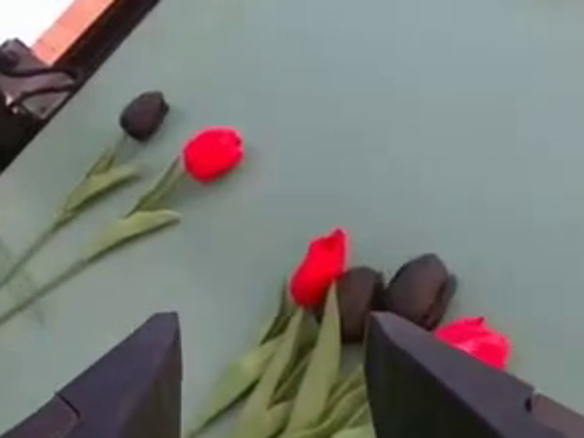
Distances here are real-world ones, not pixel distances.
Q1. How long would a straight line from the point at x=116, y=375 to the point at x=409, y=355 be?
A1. ~4 cm

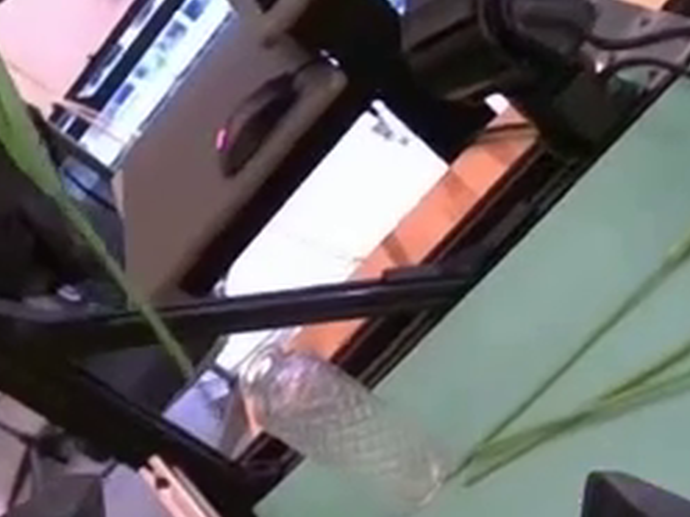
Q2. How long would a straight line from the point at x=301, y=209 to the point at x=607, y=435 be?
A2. ~58 cm

